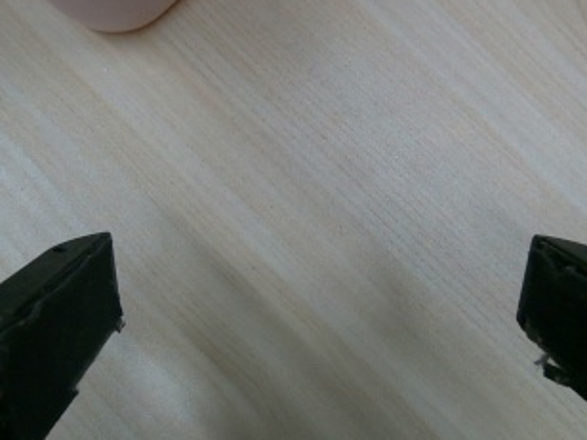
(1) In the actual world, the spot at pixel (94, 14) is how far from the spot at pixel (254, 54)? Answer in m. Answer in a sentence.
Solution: A string stretched from the spot at pixel (94, 14) to the spot at pixel (254, 54) would measure 0.053 m.
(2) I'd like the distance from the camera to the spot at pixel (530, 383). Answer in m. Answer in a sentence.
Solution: Relative to the camera, the spot at pixel (530, 383) sits at a depth of 0.125 m.
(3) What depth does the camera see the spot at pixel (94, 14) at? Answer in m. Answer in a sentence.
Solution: The spot at pixel (94, 14) has a depth from the camera of 0.129 m.
